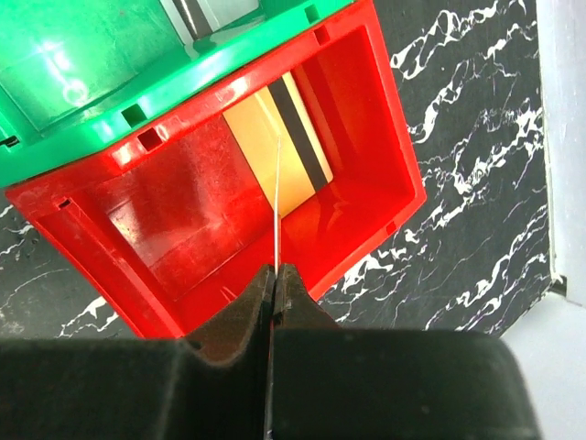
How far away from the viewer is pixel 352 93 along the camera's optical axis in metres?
0.226

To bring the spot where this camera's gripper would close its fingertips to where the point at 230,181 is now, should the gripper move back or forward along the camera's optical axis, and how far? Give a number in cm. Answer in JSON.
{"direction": "forward", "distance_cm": 10.4}

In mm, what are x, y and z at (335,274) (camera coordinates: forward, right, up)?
(216, 23, -30)

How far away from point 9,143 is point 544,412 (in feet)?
1.857

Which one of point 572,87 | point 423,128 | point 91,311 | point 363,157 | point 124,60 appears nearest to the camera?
point 124,60

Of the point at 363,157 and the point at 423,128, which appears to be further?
the point at 423,128

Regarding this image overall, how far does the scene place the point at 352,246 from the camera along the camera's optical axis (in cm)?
22.4

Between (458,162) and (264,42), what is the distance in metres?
0.270

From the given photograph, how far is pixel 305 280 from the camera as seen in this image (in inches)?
8.55

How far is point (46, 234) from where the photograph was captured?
0.176 m

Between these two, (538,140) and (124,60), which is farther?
(538,140)

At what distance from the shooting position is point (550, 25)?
398mm

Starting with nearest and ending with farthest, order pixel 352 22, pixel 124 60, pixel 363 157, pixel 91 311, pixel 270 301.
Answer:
pixel 270 301
pixel 352 22
pixel 124 60
pixel 91 311
pixel 363 157

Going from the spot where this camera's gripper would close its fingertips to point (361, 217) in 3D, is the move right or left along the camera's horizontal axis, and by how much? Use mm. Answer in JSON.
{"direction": "right", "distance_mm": 48}

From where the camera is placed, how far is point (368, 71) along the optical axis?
0.678 ft

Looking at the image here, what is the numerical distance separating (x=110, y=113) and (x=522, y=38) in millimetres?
404

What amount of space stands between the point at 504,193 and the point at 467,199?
0.221ft

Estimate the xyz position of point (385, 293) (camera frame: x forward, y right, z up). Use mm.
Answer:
(362, 84, -67)

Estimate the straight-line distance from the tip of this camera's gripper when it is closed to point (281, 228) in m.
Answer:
0.122

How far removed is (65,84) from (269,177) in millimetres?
126

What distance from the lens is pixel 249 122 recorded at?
0.822ft

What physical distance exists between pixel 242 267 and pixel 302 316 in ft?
0.553

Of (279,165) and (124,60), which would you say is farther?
(279,165)

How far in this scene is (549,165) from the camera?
470 millimetres

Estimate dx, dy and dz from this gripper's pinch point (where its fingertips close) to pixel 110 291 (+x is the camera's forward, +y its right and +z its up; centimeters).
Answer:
(4.5, -8.3, -1.6)

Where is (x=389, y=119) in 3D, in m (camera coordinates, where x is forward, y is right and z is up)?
(0.218, 0.053, 0.055)

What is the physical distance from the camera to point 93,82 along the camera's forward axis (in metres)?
0.201
